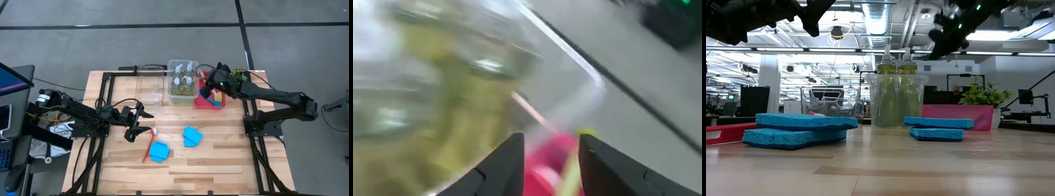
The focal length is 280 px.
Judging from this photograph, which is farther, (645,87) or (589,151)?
(645,87)

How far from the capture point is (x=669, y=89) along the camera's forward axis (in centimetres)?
202.2

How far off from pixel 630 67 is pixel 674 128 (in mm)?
534

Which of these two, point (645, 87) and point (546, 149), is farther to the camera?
point (645, 87)

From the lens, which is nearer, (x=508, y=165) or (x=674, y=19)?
(x=508, y=165)

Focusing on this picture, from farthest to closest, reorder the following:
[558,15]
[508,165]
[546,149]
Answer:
[558,15] > [546,149] > [508,165]

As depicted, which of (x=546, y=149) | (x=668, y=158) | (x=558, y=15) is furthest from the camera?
(x=558, y=15)

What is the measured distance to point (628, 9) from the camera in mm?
2646

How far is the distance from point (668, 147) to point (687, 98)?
1.884 ft

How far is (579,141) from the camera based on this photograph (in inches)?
4.38

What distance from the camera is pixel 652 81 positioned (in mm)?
2021

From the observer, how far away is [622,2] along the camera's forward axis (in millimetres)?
2690

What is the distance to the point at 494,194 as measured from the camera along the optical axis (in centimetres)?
6.1

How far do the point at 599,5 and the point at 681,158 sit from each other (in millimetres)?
1506

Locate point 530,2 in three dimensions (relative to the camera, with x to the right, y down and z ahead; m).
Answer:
(0.027, -0.762, 2.209)

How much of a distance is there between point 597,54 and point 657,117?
59.8 cm

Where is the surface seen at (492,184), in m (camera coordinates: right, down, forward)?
(-0.008, 0.021, 0.066)

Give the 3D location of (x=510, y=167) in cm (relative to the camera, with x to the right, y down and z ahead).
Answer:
(-0.5, 1.9, 7.6)

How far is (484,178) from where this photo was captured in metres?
0.07

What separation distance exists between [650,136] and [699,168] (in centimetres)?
33.5

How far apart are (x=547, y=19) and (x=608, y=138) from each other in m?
1.05

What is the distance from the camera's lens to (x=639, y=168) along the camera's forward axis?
0.07 metres

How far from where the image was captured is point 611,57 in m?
2.05
